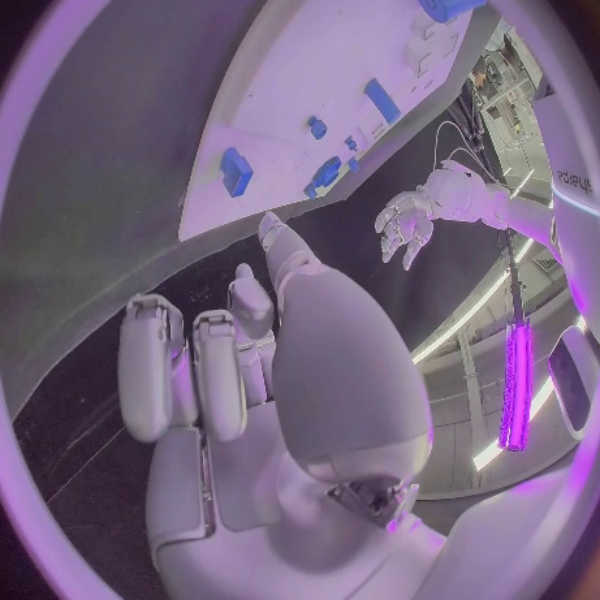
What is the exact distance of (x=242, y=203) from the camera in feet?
0.63

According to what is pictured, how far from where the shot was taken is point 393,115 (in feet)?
0.37

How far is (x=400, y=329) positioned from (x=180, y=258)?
1.34 m

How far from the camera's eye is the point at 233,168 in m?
0.11

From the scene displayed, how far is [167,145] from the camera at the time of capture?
0.07 meters

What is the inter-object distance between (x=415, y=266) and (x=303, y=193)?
1.04 m

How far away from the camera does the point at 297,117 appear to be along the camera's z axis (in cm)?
10.6

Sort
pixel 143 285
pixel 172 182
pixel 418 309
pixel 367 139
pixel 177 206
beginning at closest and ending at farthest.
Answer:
pixel 172 182 → pixel 177 206 → pixel 143 285 → pixel 367 139 → pixel 418 309

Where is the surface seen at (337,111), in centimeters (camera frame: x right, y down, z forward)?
(3.7, -14.3, 12.8)

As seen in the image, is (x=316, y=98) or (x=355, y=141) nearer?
(x=316, y=98)

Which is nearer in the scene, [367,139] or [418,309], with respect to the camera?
[367,139]

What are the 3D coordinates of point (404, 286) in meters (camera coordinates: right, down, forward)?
(0.714, -0.069, 1.085)

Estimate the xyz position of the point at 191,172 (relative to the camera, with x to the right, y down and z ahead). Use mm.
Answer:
(-81, -76, 103)

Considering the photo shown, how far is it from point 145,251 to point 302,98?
0.17m

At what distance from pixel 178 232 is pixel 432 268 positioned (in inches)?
53.24

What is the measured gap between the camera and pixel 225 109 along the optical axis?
0.07 m

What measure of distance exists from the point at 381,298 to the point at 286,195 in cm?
104.8

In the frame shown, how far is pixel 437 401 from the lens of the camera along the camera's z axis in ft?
7.19

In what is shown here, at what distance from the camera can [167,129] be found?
6.2cm

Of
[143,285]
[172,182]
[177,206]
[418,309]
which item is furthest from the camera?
[418,309]

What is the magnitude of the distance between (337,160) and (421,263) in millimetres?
1067

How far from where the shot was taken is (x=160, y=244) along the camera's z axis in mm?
135
